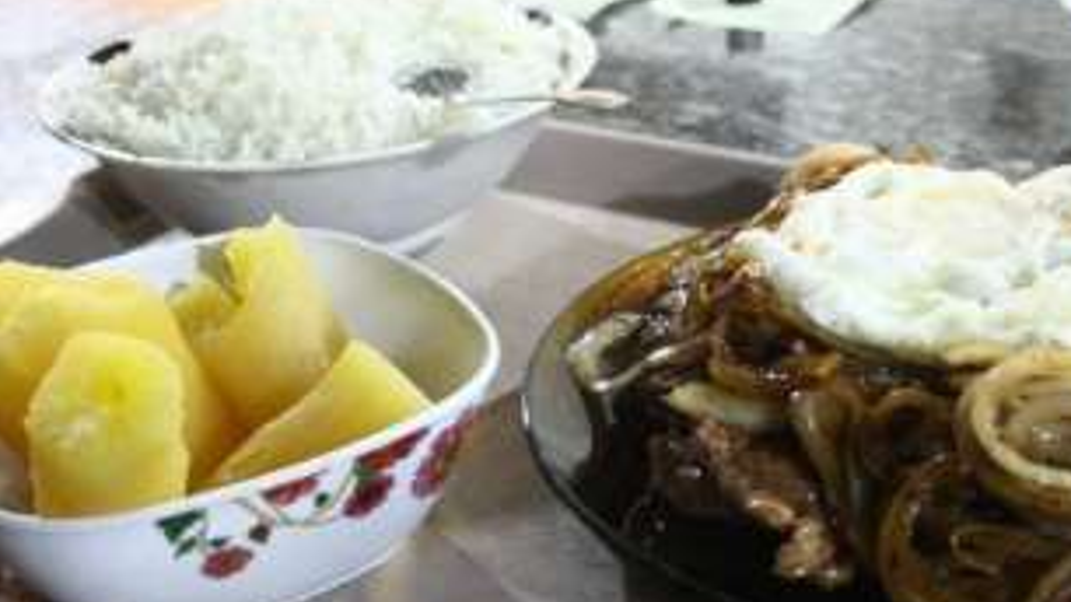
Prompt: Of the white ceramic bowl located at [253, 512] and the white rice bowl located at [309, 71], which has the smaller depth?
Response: Looks like the white ceramic bowl.

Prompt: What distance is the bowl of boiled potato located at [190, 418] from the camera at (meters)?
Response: It's roughly 0.588 m from the lens.

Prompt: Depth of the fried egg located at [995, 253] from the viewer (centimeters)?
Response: Maybe 61.8 cm.

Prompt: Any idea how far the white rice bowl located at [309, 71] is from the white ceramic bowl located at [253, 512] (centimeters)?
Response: 24.2 cm

